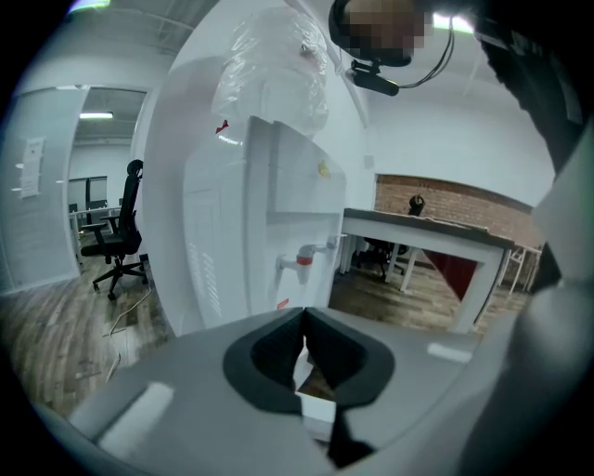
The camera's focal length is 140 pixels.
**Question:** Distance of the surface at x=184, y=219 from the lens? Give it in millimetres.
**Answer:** approximately 263 millimetres

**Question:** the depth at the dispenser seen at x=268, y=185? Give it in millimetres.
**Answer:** approximately 135 millimetres

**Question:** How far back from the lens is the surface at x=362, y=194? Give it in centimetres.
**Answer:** approximately 188.0 centimetres

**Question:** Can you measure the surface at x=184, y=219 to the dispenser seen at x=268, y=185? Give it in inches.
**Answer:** approximately 10.3 inches

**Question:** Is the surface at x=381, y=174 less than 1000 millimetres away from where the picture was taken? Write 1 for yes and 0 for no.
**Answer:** 0

